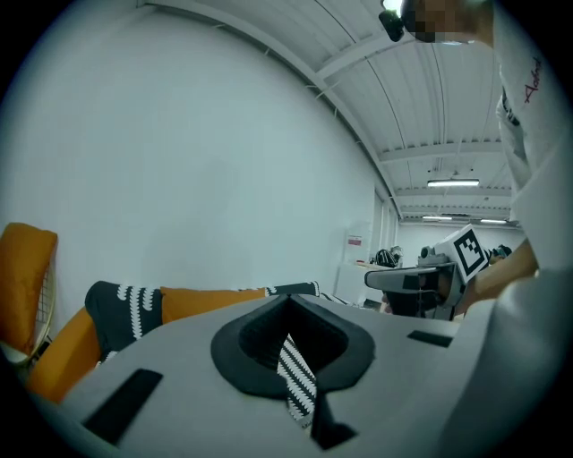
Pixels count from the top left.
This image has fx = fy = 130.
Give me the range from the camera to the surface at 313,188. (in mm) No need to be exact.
1200 mm
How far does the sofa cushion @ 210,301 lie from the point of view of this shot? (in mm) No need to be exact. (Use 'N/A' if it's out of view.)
610 mm
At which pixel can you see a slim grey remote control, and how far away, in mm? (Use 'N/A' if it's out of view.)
N/A
